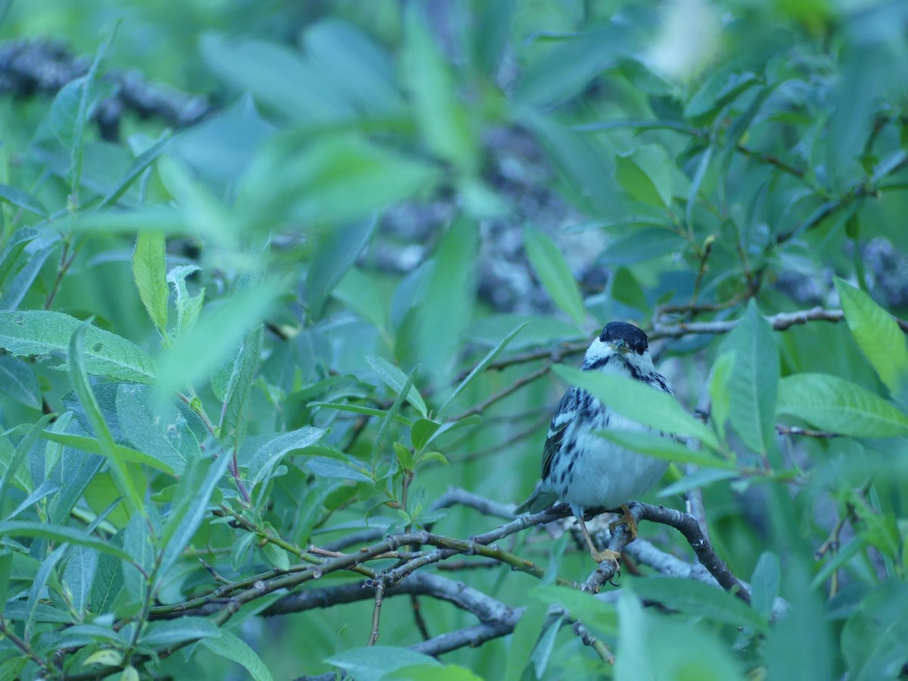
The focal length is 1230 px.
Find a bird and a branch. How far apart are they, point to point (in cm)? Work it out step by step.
Bird: pixel (593, 454), depth ≈ 54.4 cm
Branch: pixel (772, 321), depth ≈ 51.9 cm
Gap in the image plane ≈ 9.4 cm
Depth gap = 54.4 − 51.9 = 2.5 cm
Distance = √(gap in the image plane² + depth gap²) = √(9.4² + 2.5²) = 9.7 cm
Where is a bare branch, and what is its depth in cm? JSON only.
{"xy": [696, 545], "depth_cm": 45.5}
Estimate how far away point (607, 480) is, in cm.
53.5
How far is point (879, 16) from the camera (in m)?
0.320
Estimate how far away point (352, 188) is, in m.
0.288
